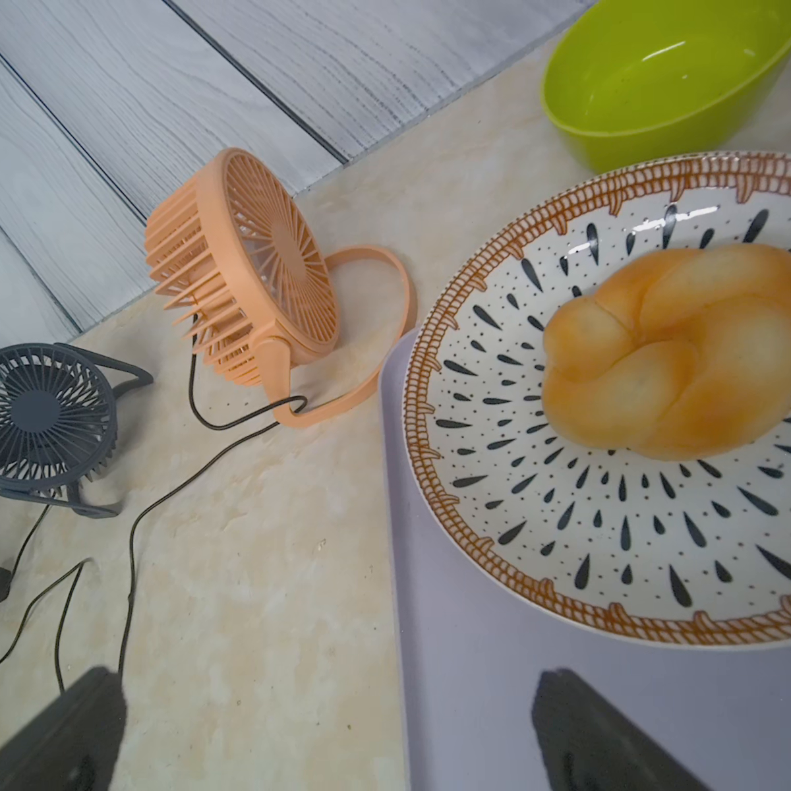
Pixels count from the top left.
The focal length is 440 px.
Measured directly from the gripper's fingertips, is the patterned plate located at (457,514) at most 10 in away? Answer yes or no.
yes

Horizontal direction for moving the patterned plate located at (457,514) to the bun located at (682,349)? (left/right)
right

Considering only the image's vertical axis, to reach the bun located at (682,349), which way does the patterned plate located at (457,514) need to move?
up

